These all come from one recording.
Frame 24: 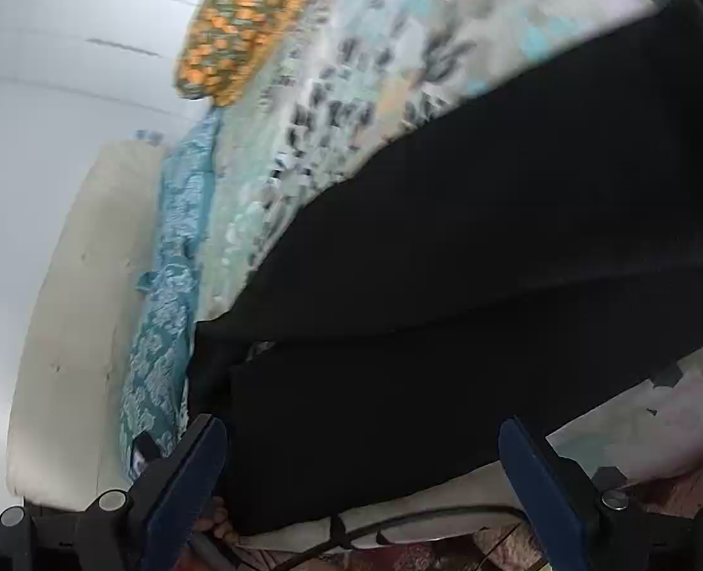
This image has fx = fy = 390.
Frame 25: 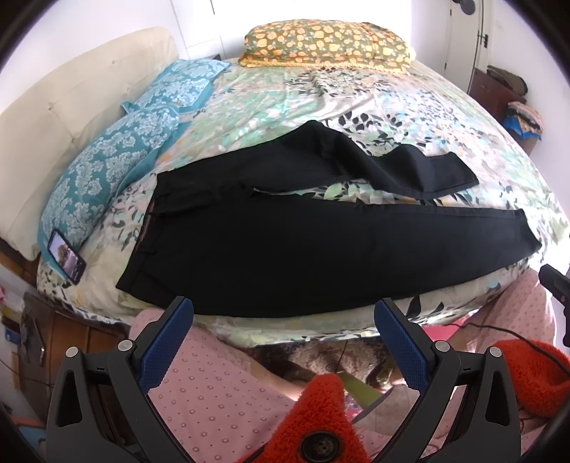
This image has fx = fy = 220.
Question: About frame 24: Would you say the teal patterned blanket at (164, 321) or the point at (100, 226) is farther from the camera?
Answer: The point at (100, 226)

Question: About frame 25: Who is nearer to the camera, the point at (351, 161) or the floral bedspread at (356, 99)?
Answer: The point at (351, 161)

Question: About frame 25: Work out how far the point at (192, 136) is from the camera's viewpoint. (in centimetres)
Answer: 63.9 cm

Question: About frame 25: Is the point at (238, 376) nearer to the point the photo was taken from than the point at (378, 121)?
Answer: Yes

